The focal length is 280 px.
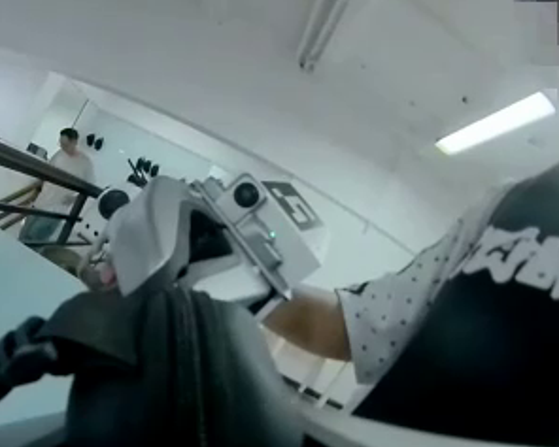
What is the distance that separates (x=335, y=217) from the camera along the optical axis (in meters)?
3.71

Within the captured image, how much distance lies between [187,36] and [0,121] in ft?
9.90

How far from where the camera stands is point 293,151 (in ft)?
11.47

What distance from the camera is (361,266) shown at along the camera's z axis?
3.79 metres

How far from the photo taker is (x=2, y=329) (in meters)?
0.30

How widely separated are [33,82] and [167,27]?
214.9 cm

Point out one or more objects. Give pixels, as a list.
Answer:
- black glasses case (178, 391)

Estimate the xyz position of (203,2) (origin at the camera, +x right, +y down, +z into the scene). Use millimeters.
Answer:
(-743, -2770, 3079)

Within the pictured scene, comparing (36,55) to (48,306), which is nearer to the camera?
(48,306)

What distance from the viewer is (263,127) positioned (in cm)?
343.6

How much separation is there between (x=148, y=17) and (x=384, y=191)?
12.159ft

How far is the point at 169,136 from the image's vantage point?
483.2 cm

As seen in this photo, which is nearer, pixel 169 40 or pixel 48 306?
pixel 48 306

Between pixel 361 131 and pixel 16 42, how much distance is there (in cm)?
498.1

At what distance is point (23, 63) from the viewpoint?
291.3 cm

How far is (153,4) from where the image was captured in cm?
310.4

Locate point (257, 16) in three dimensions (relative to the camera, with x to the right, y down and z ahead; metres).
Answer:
(-0.111, -2.448, 3.104)

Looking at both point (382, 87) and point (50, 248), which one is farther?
point (382, 87)
